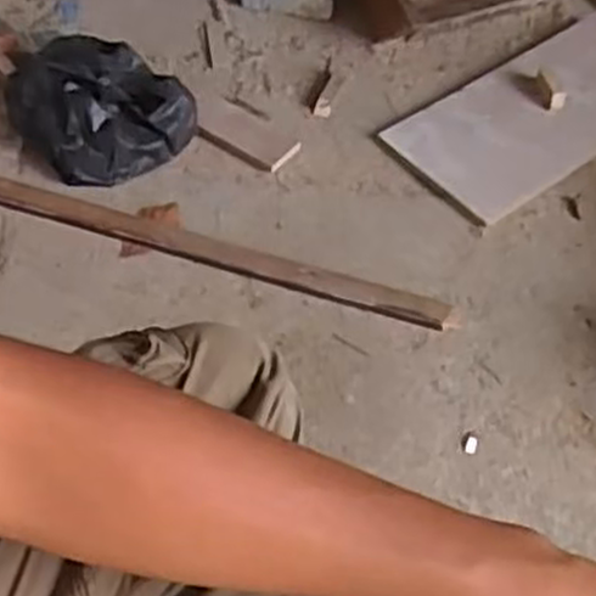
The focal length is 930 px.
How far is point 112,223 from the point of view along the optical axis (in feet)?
3.180

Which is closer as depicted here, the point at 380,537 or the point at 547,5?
the point at 380,537

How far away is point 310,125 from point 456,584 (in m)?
0.814

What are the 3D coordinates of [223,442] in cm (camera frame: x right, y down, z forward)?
(-2.9, 5.6, 35.8)

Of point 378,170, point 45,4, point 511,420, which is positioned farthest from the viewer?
point 45,4

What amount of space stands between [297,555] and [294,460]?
0.037m

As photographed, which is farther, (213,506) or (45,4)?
(45,4)

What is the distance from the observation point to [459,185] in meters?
1.055

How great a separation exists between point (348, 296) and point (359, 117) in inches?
10.97

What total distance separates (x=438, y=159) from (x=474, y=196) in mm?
62

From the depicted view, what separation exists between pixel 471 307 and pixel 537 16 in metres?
0.533

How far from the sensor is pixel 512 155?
109.8 cm

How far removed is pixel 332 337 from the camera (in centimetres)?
91.2

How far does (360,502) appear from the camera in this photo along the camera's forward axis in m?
0.369

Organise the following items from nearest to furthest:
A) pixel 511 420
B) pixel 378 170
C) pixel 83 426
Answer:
1. pixel 83 426
2. pixel 511 420
3. pixel 378 170

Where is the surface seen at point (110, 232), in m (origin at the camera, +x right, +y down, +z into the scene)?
(-0.194, -0.067, 0.967)

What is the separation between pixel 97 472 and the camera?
34.0 cm

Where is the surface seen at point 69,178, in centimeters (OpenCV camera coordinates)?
(-24.7, -12.9, 101.4)

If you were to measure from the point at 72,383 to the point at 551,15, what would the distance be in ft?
3.659

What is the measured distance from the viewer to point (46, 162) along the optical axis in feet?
3.372

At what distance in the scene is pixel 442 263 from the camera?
3.255 feet

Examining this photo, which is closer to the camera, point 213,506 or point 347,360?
point 213,506

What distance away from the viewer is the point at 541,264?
1008mm
